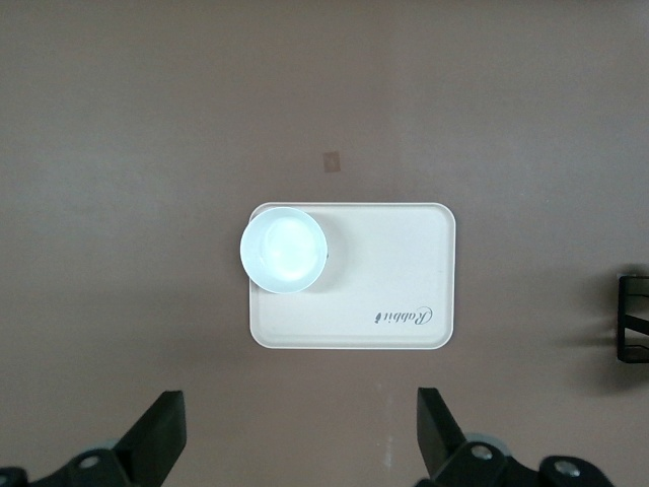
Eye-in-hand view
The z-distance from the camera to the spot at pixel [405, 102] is 57.6 cm.
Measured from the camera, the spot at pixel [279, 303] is 59.7 cm away.
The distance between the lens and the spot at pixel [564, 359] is 59.5 cm.
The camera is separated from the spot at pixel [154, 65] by 57.9 cm.
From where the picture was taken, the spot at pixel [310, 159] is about 58.4 cm away.
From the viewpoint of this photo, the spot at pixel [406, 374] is 60.1 cm away.
